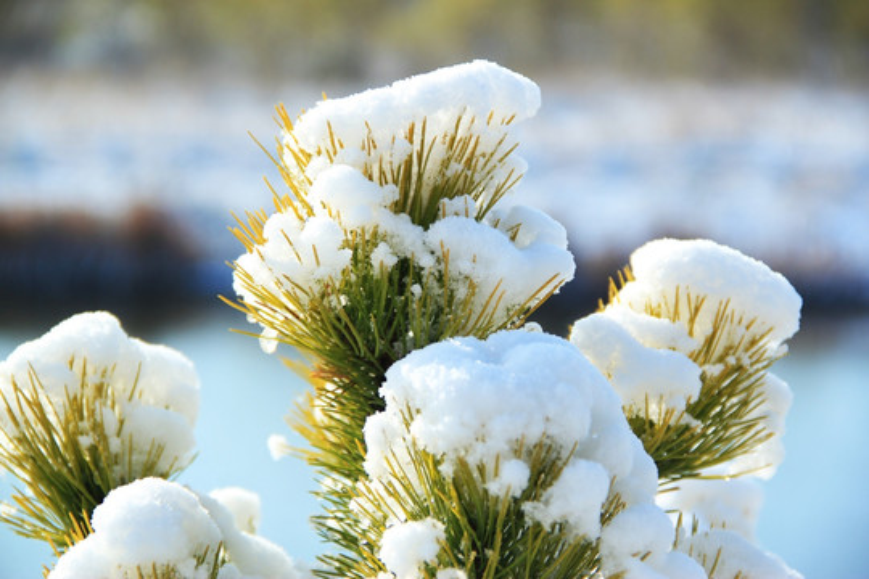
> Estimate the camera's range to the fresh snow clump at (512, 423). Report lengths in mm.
roughly 582 millimetres
